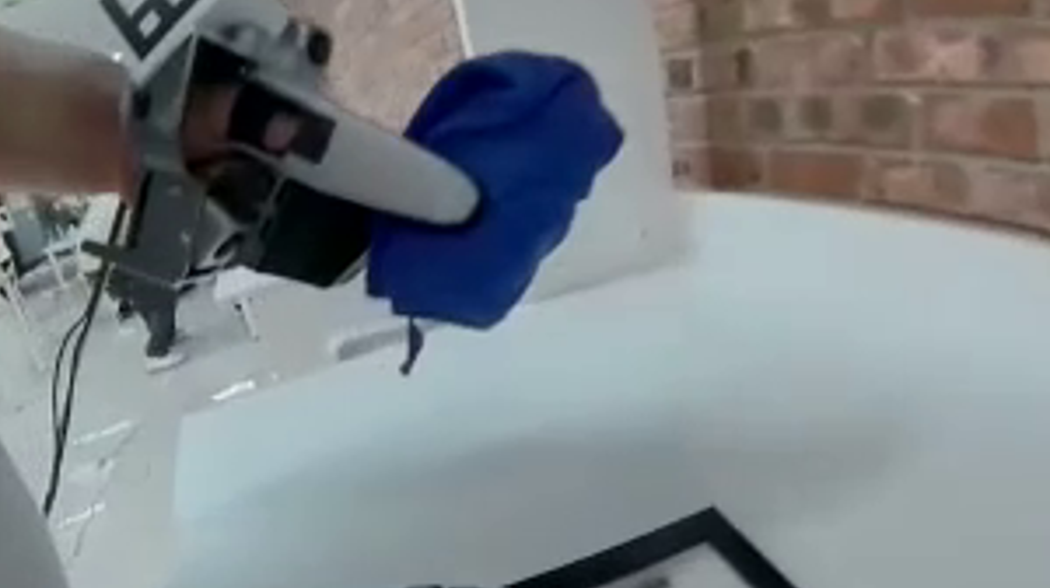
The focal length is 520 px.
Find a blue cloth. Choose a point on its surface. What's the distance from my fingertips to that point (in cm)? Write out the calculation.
Where the fingertips would meet: at (423, 565), depth: about 10.7 cm
Blue cloth: at (530, 127), depth: about 19.6 cm
Ahead = object depth - fingertip depth = 19.6 - 10.7 = 8.9 cm
Right of the fingertips: about 3.6 cm
Down from the fingertips: about -12.6 cm
Straight-line distance = sqrt(ahead^2 + right^2 + down^2) = sqrt(8.9^2 + 3.6^2 + (-12.6)^2) = 15.8 cm
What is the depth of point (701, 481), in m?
0.266
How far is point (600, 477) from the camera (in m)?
0.290
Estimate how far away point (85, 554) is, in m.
1.547
